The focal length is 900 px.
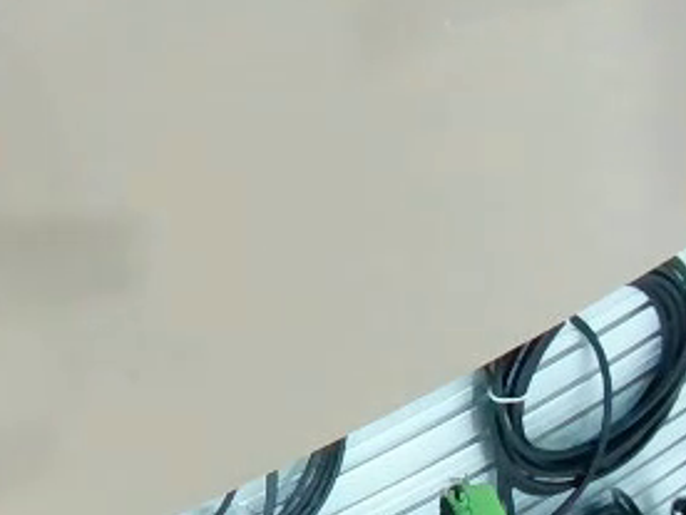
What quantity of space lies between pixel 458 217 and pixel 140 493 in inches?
6.28

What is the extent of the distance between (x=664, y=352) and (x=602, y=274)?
28.6cm

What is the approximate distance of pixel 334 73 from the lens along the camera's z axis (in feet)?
0.96

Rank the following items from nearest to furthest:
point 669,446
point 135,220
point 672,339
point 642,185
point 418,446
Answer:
point 135,220, point 642,185, point 418,446, point 672,339, point 669,446

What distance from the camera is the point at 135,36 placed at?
261mm

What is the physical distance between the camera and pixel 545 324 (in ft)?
1.23

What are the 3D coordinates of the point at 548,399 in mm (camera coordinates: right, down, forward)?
(142, 95, 601)

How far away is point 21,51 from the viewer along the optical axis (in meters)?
0.25

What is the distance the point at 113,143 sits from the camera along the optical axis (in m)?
0.27

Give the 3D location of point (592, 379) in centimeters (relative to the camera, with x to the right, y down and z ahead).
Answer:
(17.6, 8.3, 60.9)

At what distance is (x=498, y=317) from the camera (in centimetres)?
36.2

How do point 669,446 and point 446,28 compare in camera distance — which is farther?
point 669,446

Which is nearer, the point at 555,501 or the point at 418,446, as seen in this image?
the point at 418,446

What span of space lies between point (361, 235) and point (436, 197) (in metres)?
0.03

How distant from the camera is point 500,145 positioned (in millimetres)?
330

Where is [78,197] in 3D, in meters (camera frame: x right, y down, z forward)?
(-0.083, -0.019, 0.274)

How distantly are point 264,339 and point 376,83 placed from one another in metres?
0.10

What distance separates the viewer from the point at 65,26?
0.25 meters

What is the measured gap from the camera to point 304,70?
0.29m

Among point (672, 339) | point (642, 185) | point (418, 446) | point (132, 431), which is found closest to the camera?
point (132, 431)

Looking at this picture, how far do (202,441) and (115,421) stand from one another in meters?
0.04

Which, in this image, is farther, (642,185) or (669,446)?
(669,446)

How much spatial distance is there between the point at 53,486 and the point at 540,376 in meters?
0.36
